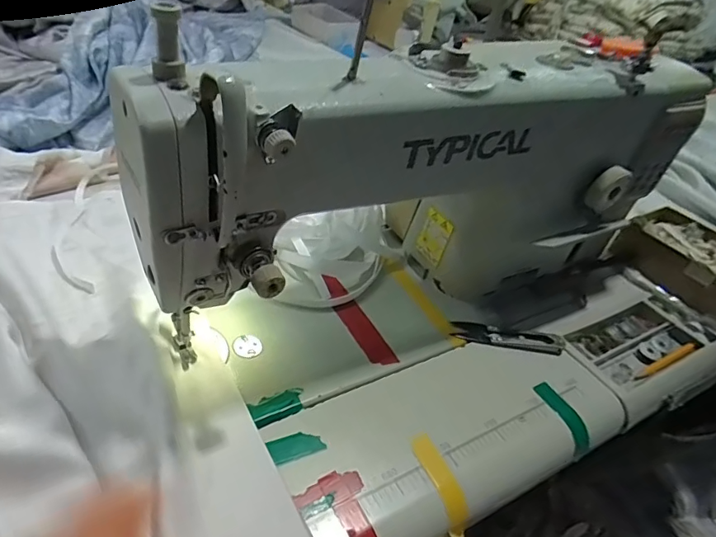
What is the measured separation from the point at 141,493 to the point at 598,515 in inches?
26.47

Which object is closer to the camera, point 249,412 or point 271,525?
point 271,525

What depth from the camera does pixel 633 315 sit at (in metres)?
0.563

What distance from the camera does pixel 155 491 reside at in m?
0.273

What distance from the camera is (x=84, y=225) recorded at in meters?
0.457

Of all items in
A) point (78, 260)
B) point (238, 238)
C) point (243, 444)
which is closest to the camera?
point (238, 238)

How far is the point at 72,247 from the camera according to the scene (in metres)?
0.434

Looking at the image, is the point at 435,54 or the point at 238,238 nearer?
the point at 238,238

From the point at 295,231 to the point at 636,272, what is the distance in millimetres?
387

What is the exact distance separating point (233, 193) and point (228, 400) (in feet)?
0.598

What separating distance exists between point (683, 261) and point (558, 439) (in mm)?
270

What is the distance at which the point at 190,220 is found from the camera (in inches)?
10.30

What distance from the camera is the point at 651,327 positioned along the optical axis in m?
0.559

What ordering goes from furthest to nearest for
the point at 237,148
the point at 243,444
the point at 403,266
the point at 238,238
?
1. the point at 403,266
2. the point at 243,444
3. the point at 238,238
4. the point at 237,148

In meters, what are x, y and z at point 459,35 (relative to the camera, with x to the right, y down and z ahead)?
(0.260, -0.629, 1.361)

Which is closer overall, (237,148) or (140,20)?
(237,148)

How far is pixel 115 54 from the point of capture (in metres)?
0.678

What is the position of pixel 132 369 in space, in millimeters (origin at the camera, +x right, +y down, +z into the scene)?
(-175, 78, 349)

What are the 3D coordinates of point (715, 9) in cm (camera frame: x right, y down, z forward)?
(103.6, -76.4, 160.6)

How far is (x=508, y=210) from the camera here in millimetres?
464

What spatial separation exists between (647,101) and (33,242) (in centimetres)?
55.5

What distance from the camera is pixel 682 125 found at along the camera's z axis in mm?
478

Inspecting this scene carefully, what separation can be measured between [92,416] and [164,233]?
15.0cm
